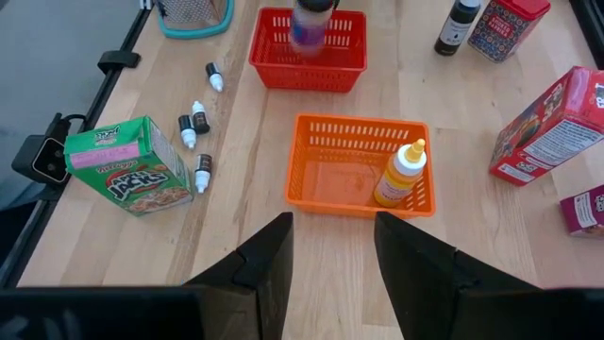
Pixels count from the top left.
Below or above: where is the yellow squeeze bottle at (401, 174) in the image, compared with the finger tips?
Above.
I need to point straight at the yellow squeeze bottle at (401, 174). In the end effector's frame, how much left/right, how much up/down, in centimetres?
Right: 8 cm and down: 5 cm.
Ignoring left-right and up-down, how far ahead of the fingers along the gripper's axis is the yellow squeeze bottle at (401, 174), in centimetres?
Around 18 cm.
